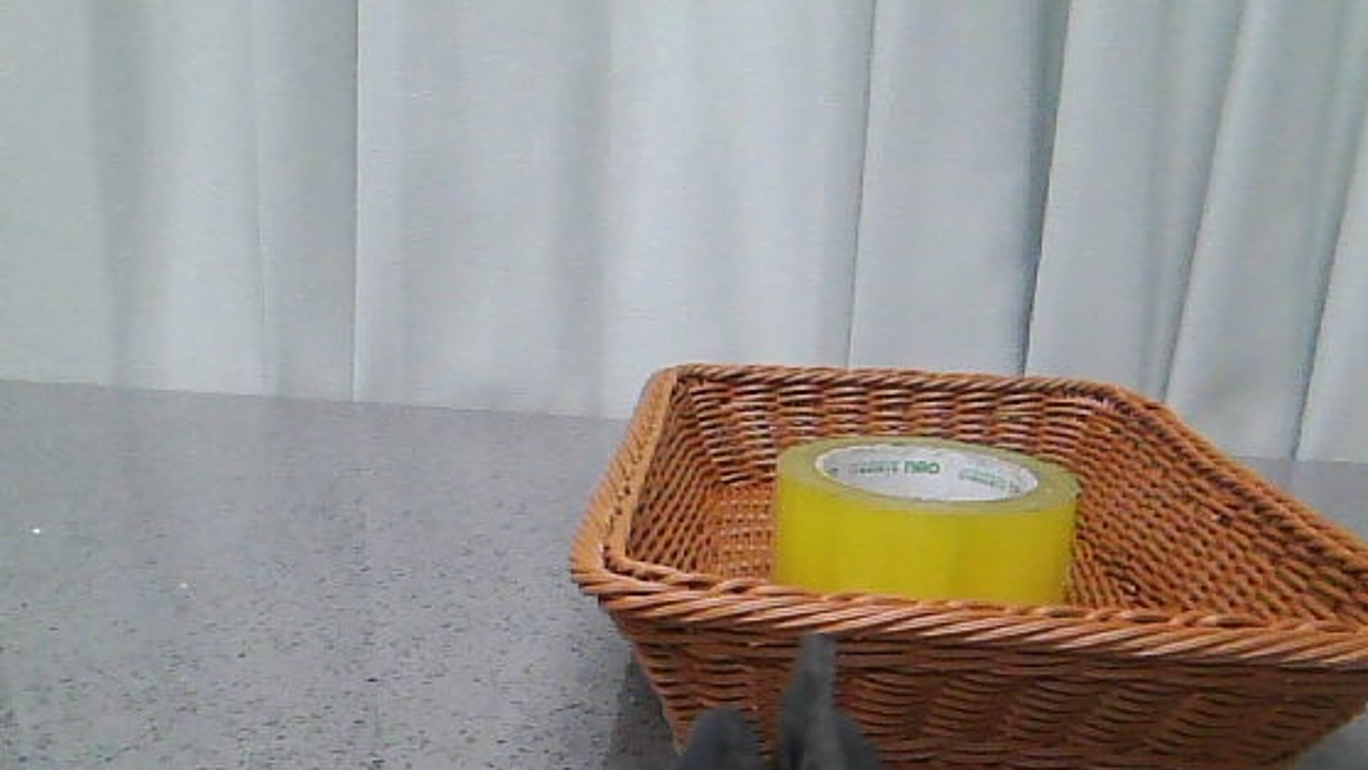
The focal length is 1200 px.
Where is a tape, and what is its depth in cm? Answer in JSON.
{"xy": [891, 516], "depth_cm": 39.5}
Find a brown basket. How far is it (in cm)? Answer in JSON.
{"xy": [1229, 626], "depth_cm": 30.5}
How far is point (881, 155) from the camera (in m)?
0.736
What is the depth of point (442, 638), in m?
0.426
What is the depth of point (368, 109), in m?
0.717
